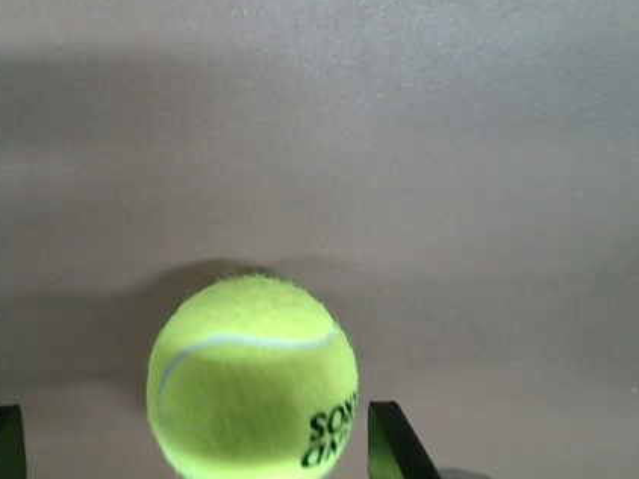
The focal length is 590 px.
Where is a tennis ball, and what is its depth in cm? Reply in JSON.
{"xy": [253, 385], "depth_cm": 15.0}
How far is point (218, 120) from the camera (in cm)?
19.4
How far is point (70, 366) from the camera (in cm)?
21.2
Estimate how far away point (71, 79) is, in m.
0.19
